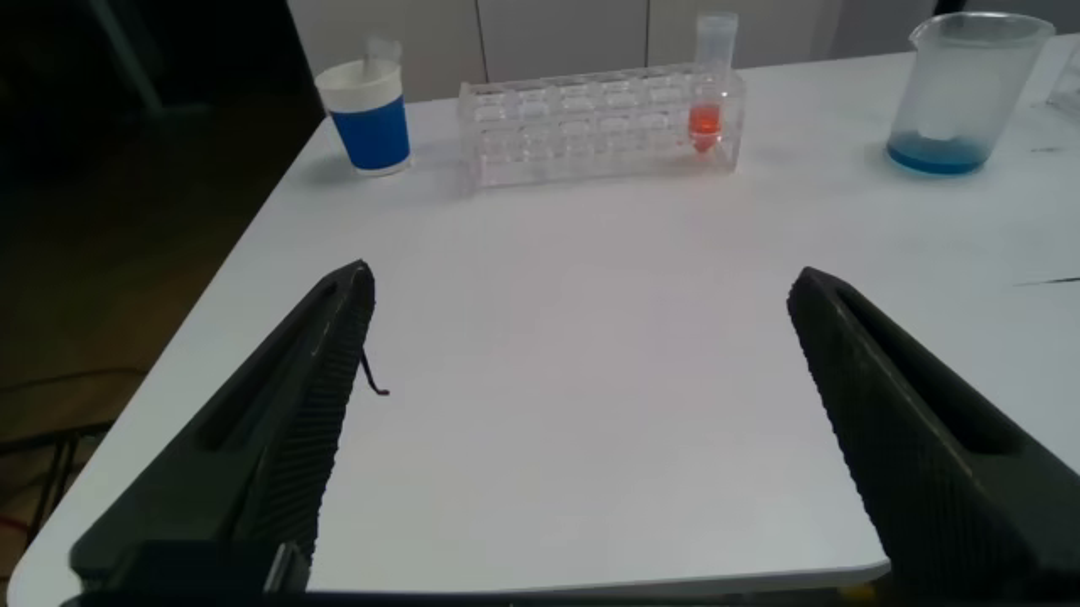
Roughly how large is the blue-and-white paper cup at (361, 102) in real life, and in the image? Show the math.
Physical span ≈ 10.7 cm
Opposite edges: (356, 62), (370, 174)
Apparent span = √((370 - 356)² + (174 - 62)²) = 113 px
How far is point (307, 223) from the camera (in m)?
0.484
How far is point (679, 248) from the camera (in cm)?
40.3
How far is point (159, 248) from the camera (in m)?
1.984
